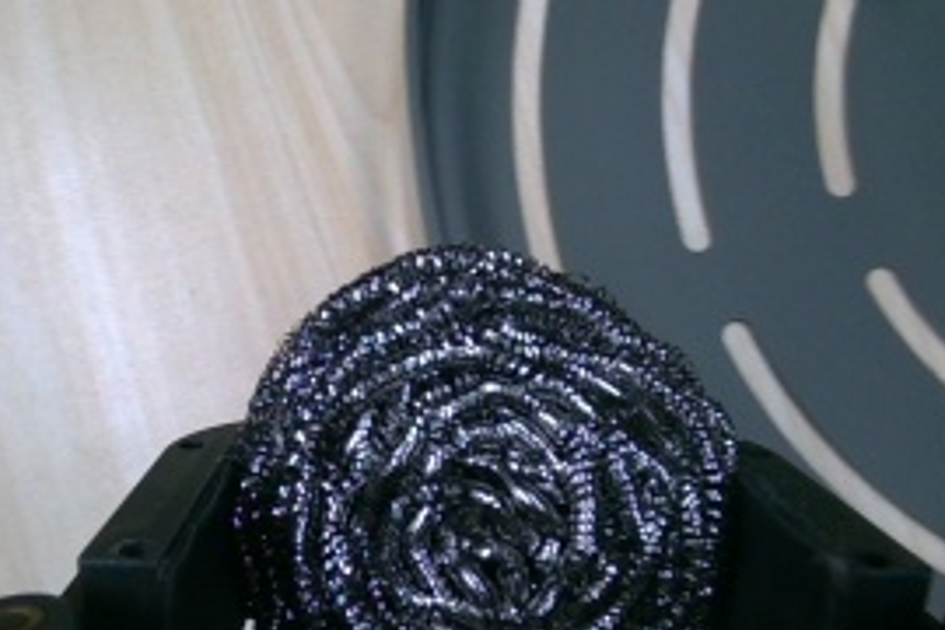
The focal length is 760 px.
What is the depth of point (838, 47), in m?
0.203
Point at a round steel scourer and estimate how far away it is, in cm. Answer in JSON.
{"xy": [488, 439], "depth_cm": 6.6}
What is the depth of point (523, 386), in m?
0.067
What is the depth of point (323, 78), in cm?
21.0
